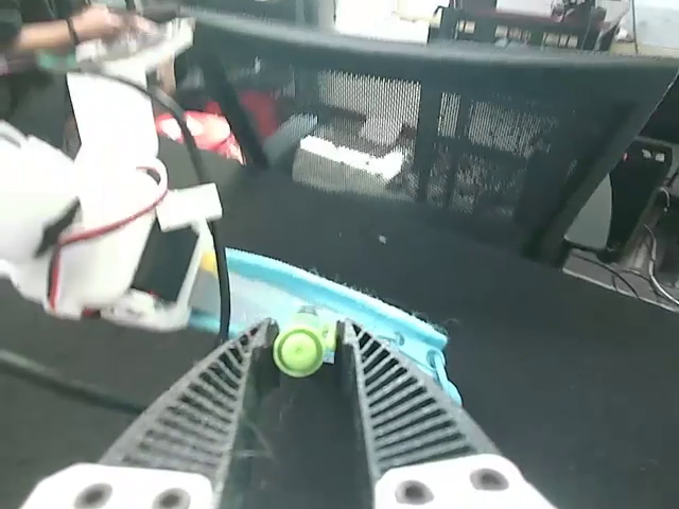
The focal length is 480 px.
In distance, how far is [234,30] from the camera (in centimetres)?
46.4

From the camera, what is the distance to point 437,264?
0.442m

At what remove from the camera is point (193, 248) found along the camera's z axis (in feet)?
0.582

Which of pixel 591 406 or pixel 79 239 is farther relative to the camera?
pixel 591 406

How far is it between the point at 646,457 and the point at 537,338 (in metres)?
0.105

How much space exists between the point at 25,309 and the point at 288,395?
240mm

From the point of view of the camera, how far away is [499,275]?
1.410 feet

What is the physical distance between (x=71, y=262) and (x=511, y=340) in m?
0.317

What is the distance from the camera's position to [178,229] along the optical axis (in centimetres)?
17.2

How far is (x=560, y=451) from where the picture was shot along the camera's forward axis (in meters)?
0.311

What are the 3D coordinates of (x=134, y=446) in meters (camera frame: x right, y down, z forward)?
(-0.037, 0.033, 0.083)

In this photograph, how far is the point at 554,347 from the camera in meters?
0.371

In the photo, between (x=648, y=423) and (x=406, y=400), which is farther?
(x=648, y=423)

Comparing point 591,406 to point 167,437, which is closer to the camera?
point 167,437

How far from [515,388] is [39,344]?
1.187 feet

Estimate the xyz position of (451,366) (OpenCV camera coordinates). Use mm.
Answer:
(77, 84, 358)

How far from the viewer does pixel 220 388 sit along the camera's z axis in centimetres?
10.1
